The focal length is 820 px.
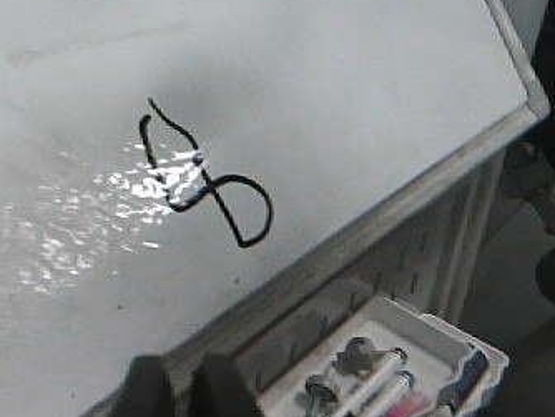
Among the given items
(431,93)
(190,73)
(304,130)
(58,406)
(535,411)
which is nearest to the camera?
(58,406)

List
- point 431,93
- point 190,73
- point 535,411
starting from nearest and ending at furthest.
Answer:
1. point 190,73
2. point 431,93
3. point 535,411

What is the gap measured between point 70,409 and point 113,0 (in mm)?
193

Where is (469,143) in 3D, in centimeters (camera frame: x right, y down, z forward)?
(13.6, -4.7, 60.5)

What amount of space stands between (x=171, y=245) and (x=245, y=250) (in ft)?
0.157

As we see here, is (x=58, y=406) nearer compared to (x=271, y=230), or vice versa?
(x=58, y=406)

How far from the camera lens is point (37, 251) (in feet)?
1.079

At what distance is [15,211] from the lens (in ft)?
1.067

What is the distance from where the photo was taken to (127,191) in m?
0.369

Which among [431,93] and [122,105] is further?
[431,93]

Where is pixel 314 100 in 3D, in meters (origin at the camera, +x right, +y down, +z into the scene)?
(0.022, -0.064, 0.486)

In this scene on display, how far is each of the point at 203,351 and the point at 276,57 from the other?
18.1 cm

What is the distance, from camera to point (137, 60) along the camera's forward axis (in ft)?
1.288

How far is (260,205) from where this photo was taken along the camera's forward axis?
43.2 centimetres

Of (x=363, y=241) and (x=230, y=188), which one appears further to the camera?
(x=363, y=241)

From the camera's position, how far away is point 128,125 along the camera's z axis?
379 millimetres

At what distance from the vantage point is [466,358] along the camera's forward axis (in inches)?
25.52

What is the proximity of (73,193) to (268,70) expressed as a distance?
0.520 ft

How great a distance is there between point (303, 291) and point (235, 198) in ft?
0.204

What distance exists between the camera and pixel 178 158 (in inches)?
15.65

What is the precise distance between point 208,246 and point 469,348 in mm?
322

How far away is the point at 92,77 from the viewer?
0.370 m

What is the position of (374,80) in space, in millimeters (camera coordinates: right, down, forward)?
(62, -83, 537)
